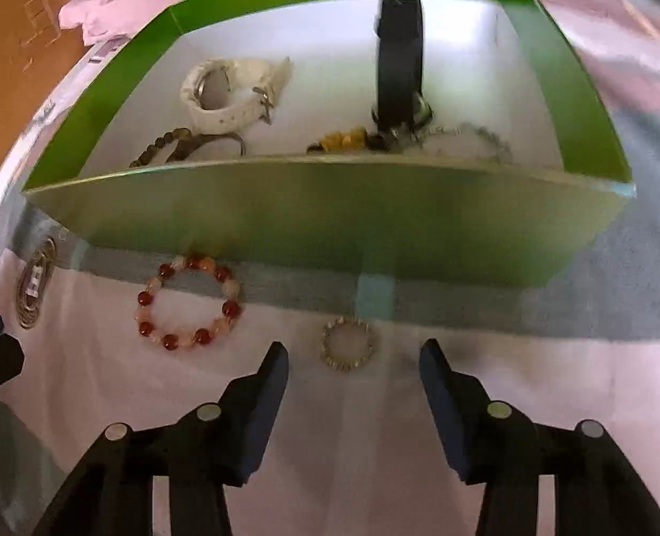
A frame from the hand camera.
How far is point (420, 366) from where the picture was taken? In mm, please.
Around 112 mm.

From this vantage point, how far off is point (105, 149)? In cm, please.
Around 18.4 cm.

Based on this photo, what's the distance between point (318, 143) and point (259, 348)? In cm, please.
Around 10.7 cm.

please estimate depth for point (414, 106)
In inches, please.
Around 5.7 in.

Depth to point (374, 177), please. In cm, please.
Around 7.5 cm.

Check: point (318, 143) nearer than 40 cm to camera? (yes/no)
Yes.

